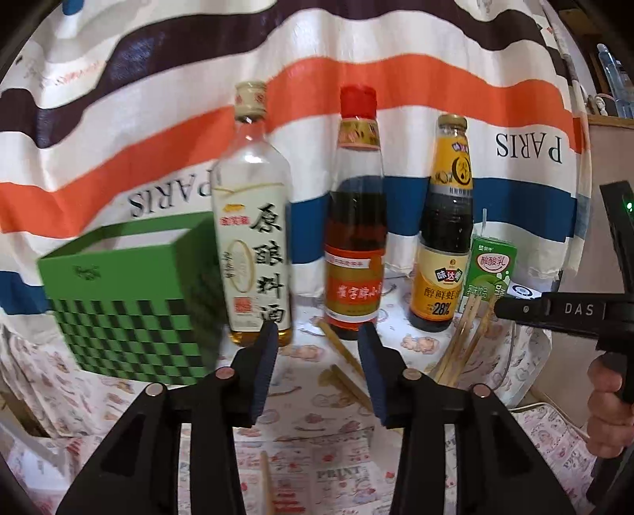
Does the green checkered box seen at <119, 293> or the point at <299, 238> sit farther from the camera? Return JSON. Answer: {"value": "point at <299, 238>"}
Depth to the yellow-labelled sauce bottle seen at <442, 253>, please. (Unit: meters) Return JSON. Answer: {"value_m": 0.225}
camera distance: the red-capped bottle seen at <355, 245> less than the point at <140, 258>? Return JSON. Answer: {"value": false}
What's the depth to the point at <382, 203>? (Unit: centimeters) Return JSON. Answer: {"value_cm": 21.7}
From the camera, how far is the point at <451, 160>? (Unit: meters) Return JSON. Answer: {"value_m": 0.197}
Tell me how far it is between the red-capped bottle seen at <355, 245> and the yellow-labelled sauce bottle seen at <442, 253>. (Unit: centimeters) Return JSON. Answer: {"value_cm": 9.4}
